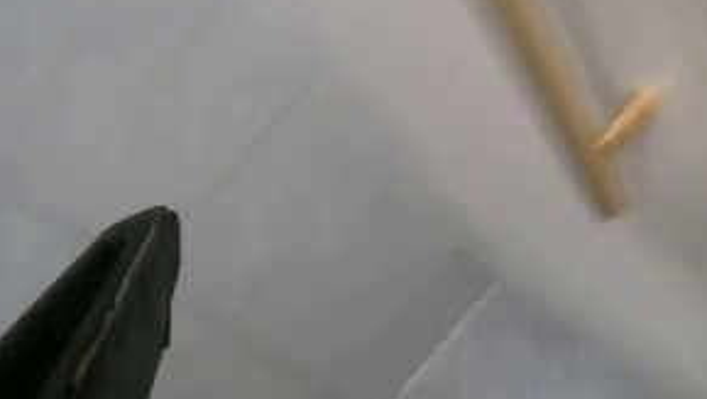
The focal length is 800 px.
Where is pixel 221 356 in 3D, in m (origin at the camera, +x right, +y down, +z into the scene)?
(-0.122, 0.148, 0.757)

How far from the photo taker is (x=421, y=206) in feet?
2.695

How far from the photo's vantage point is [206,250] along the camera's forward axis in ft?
2.273

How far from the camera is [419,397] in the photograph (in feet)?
2.999

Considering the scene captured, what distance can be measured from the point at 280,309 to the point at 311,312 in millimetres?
39

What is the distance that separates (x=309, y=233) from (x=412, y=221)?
0.121 metres

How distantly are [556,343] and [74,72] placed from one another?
0.570 metres

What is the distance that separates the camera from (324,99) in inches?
27.11

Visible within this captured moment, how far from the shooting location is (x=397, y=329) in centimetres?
88.2

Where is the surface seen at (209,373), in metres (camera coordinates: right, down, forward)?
(-0.134, 0.164, 0.756)

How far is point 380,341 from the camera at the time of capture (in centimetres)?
87.8

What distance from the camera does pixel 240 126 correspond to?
2.115ft

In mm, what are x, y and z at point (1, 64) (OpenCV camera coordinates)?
(-219, -83, 528)

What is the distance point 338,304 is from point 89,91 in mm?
356

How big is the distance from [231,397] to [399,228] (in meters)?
0.236

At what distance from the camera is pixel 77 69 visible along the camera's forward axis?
0.556 metres

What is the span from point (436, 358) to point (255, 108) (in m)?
0.422

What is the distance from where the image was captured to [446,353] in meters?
0.926
